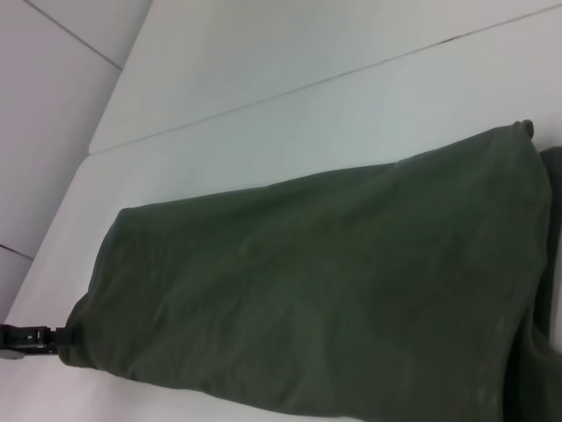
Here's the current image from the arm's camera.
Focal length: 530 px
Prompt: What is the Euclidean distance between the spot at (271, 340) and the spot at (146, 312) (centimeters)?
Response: That's roughly 19.3cm.

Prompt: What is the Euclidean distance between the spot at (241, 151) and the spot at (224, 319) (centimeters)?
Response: That's roughly 22.6cm.

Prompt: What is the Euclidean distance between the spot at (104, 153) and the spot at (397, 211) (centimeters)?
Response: That's roughly 66.9cm.

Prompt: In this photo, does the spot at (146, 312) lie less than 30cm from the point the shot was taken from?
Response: no

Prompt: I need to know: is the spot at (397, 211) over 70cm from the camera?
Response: no

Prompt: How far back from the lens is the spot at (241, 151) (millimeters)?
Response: The camera is 619mm from the spot at (241, 151).

